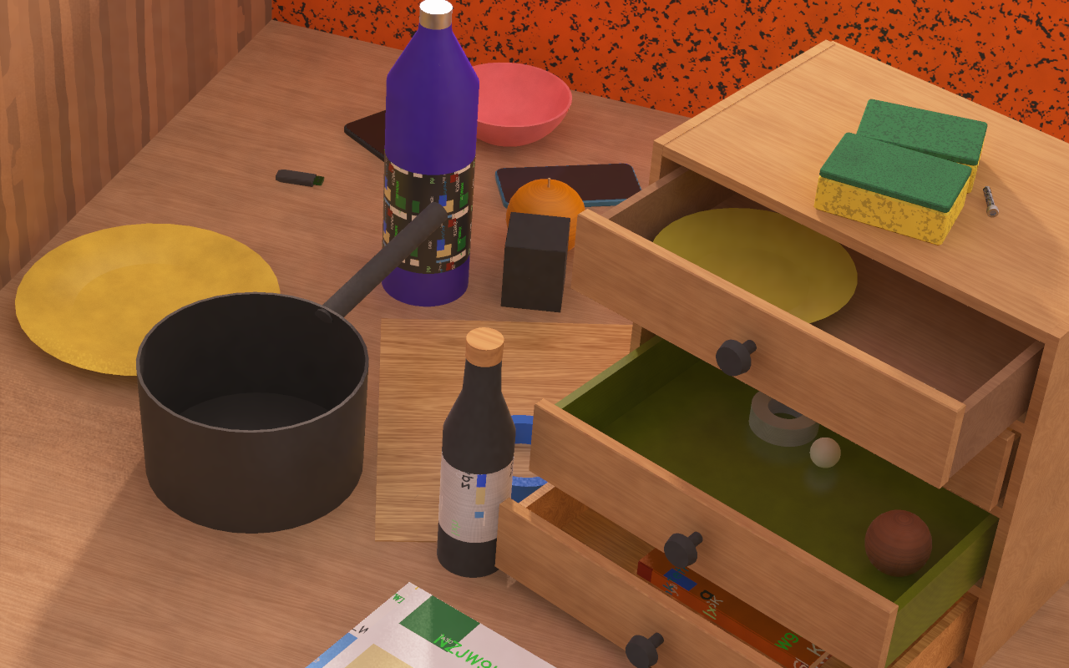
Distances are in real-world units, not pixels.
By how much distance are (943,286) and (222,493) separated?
24.90 inches

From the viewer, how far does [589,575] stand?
1705mm

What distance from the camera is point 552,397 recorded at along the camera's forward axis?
199.4 centimetres

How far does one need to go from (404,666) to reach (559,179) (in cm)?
77.1

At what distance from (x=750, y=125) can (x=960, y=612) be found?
0.430 meters

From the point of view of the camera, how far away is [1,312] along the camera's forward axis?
2048mm

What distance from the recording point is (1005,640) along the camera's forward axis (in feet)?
5.787

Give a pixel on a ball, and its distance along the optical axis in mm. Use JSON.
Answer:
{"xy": [898, 543], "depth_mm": 1647}

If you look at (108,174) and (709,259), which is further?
(108,174)

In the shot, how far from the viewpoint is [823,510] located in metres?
1.739

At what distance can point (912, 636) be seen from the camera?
161.8 cm

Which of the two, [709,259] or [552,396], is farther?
[552,396]

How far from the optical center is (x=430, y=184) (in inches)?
79.31

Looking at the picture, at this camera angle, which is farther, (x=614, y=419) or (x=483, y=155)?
(x=483, y=155)

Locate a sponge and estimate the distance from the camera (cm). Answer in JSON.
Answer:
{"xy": [892, 188], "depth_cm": 160.5}

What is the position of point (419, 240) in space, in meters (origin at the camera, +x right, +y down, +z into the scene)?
(-0.107, -0.087, 1.965)

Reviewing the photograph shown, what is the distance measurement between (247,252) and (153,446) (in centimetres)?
36.6

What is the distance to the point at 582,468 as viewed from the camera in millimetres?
1710

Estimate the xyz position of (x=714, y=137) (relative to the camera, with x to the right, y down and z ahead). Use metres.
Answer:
(0.147, -0.160, 1.719)
